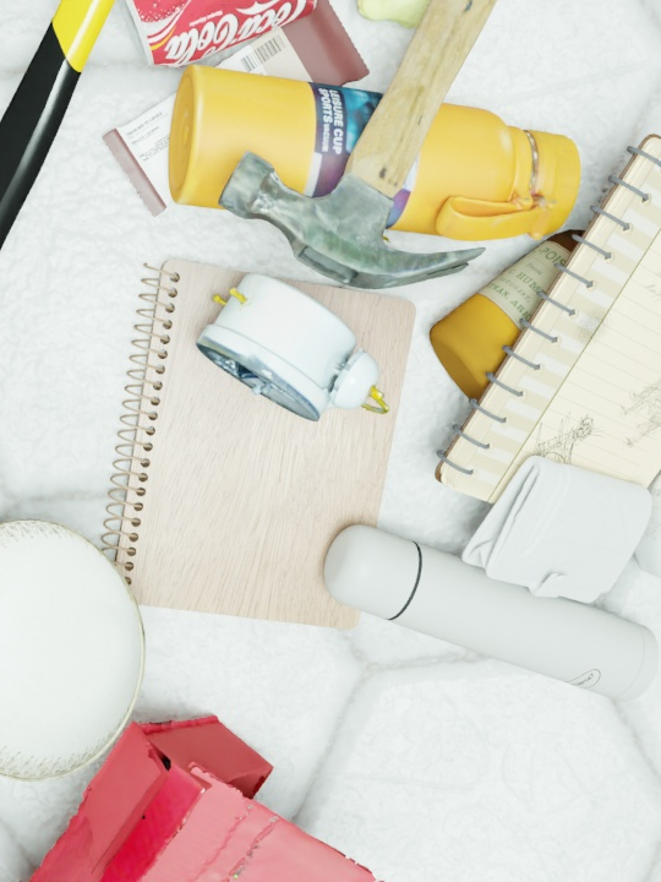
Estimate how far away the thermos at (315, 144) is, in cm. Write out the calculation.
Edges: (169, 134), (579, 185)
Real span across the line of sight ≈ 23.7 cm
Apparent span = √((579 − 169)² + (185 − 134)²) = 413 px
Focal length ≈ 1120 px
Distance = focal length × real span / apparent span = 1120 × 23.7 / 413 = 64.3 cm
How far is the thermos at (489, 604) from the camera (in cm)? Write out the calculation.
Edges: (326, 553), (653, 674)
Real span across the line of sight ≈ 21.9 cm
Apparent span = √((653 − 326)² + (674 − 553)²) = 349 px
Distance = focal length × real span / apparent span = 1120 × 21.9 / 349 = 70.3 cm
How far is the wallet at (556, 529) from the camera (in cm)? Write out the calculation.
Edges: (493, 505), (631, 557)
Real span across the line of sight ≈ 8.9 cm
Apparent span = √((631 − 493)² + (557 − 505)²) = 147 px
Distance = focal length × real span / apparent span = 1120 × 8.9 / 147 = 67.8 cm
